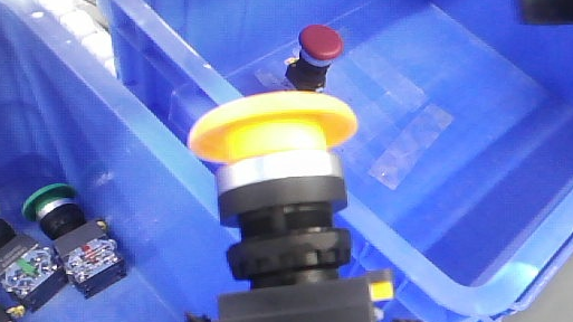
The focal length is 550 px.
Rotating the picture 90 degrees counterclockwise, which would sit farther right, the yellow cap at pixel (275, 122) or the red button at pixel (320, 39)? The yellow cap.
Was the camera aimed too far left to have the blue crate at pixel (504, 129) centred? Yes.
